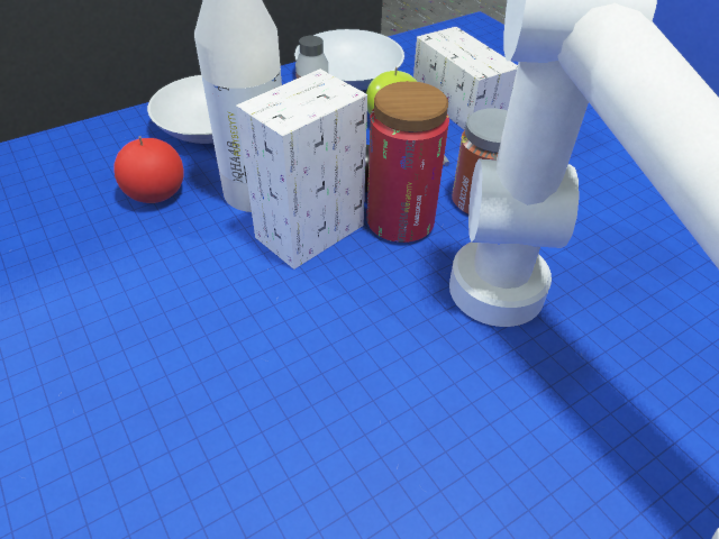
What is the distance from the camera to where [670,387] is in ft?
1.682

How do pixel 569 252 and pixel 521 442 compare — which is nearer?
pixel 521 442

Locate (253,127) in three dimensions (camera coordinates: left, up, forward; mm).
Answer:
(92, 123, 517)

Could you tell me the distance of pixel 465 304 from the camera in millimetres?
554

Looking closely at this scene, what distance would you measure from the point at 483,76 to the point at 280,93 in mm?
303

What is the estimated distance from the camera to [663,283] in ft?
1.963

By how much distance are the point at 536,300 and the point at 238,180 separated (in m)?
0.325

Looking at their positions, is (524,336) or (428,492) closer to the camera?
(428,492)

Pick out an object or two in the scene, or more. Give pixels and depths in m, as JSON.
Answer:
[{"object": "bowl", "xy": [360, 55], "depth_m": 0.901}, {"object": "jar", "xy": [406, 160], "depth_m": 0.550}, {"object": "box", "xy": [464, 72], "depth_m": 0.740}]

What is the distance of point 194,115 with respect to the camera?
0.790 metres

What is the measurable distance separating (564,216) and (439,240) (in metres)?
0.182

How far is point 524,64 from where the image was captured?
16.03 inches

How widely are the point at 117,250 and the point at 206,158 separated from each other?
17.4 cm

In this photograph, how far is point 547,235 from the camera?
482 millimetres

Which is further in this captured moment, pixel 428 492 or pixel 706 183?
pixel 428 492

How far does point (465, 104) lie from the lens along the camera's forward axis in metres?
0.761

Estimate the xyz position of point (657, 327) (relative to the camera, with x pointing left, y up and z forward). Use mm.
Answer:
(-278, -54, 559)

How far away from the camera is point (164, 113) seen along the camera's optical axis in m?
0.765
